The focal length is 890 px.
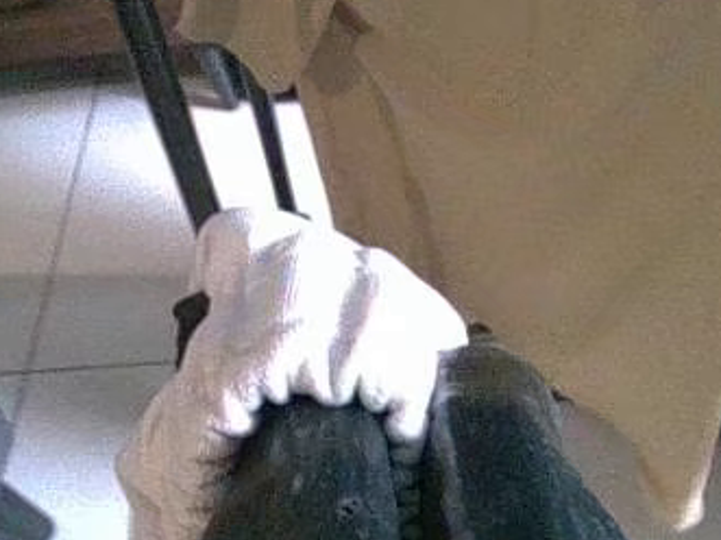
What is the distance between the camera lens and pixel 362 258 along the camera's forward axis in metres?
0.09

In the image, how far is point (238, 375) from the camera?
0.07m

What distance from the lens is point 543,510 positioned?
0.07m

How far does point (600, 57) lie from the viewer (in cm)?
42.6

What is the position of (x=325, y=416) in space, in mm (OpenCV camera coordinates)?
(-3, 12, 73)

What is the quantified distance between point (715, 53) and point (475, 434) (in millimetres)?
343

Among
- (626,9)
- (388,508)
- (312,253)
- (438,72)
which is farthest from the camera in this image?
(438,72)

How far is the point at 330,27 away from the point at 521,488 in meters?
0.57

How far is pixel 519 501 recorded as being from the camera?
66mm

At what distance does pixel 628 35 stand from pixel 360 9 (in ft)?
0.62

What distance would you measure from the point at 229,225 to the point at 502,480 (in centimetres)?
5.6

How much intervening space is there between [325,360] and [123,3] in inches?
17.66

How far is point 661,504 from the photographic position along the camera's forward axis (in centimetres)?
60.1

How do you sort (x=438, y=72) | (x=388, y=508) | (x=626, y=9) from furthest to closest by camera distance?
(x=438, y=72), (x=626, y=9), (x=388, y=508)

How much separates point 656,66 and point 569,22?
0.05 meters

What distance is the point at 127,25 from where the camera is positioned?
486mm

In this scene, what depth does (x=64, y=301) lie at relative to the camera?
1059 millimetres

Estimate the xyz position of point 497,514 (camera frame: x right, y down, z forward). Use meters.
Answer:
(0.010, 0.018, 0.065)

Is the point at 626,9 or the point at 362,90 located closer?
the point at 626,9

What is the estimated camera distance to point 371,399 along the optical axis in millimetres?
74

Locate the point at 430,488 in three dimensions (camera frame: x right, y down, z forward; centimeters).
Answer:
(0.6, 1.8, 7.3)

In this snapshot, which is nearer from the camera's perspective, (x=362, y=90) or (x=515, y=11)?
(x=515, y=11)
